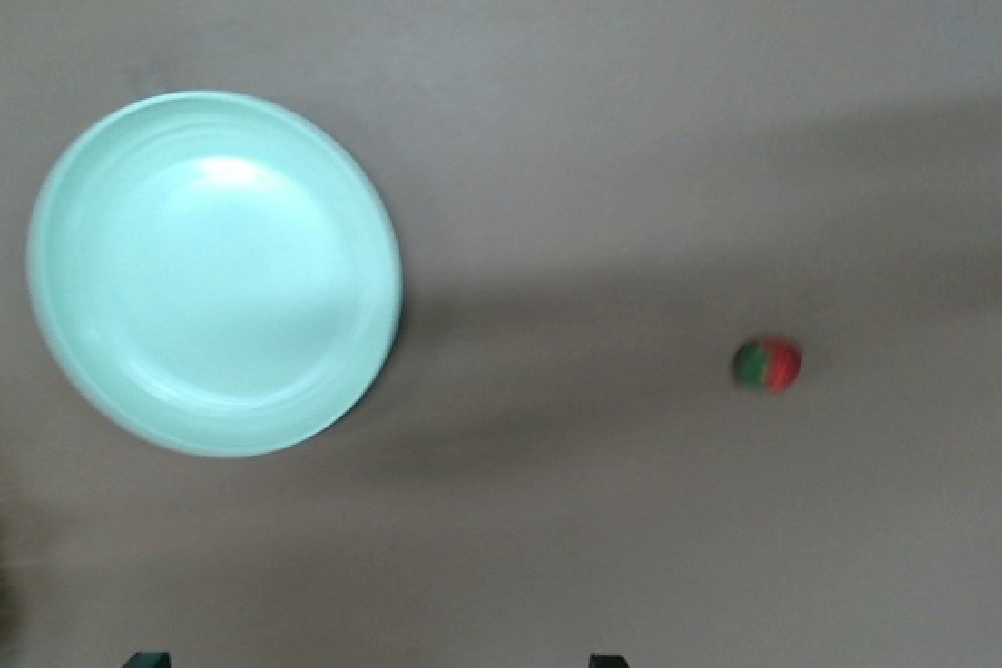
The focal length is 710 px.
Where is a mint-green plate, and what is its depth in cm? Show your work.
Pixel: (216, 264)
Edge pixels: (29, 273), (400, 273)
Apparent size = 400 - 29 = 371 px
Real size ≈ 20.0 cm
Distance from the camera = focal length × real size / apparent size = 710 × 20.0 / 371 = 38.3 cm
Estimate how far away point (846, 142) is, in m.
0.382
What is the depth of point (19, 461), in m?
0.437
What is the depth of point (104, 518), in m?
0.449
